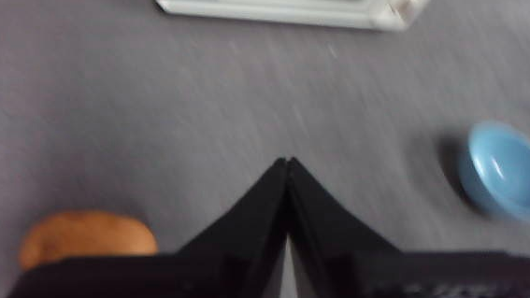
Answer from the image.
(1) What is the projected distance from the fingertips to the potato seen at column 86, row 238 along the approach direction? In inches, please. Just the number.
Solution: 5.8
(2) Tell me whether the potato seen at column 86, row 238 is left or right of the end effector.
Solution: left
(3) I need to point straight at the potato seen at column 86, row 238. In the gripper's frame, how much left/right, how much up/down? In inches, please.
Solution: left: 5.8; down: 5.6
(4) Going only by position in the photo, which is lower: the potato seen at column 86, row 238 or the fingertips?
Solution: the potato seen at column 86, row 238
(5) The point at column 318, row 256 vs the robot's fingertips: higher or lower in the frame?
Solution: lower
